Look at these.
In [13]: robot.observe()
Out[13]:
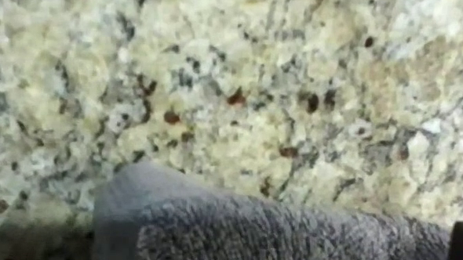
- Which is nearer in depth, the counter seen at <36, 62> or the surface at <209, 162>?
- the counter seen at <36, 62>
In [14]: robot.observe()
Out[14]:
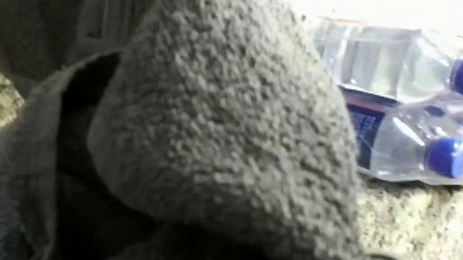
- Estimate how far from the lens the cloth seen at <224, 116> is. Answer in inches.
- about 4.6 in
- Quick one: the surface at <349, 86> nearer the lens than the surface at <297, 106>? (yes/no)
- no
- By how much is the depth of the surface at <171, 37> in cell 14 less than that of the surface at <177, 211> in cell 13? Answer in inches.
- 1.8 in
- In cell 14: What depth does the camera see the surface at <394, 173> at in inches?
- about 19.1 in
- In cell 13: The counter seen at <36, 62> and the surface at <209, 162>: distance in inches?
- about 2.5 in
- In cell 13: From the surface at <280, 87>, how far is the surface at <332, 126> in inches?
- about 1.0 in
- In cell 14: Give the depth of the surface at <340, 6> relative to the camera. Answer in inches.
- about 23.2 in
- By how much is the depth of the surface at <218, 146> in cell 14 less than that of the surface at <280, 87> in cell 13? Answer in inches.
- 3.2 in
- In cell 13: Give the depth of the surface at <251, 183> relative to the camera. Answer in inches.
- about 7.9 in
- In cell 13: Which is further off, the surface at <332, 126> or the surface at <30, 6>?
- the surface at <332, 126>
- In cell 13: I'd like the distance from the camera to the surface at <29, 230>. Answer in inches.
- about 7.0 in
